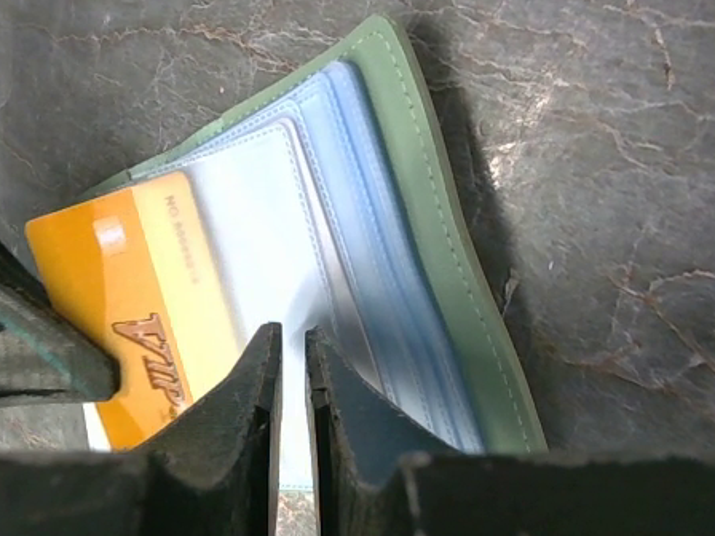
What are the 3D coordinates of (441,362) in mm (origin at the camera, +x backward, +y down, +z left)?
(-135, 20, -18)

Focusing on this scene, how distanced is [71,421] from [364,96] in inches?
7.34

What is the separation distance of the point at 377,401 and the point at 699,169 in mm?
67

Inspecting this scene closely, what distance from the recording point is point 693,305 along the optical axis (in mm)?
114

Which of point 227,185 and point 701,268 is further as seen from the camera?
point 227,185

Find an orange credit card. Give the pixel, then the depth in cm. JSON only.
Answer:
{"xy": [138, 295], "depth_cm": 17.1}

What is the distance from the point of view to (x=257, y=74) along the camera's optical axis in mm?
159

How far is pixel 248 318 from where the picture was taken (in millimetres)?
162

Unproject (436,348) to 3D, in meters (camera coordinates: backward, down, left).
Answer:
(-0.135, 0.017, -0.017)

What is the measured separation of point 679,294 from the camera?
11.5 cm

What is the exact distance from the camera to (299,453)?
166 millimetres

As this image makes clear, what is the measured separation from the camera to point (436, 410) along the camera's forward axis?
13.9cm

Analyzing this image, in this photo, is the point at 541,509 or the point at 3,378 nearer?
the point at 541,509

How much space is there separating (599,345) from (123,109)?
5.96 inches

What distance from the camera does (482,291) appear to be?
13.0 cm

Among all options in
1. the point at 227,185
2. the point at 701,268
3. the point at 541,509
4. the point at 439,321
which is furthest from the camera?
the point at 227,185

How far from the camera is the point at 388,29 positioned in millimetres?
128

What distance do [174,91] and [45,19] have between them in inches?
2.81
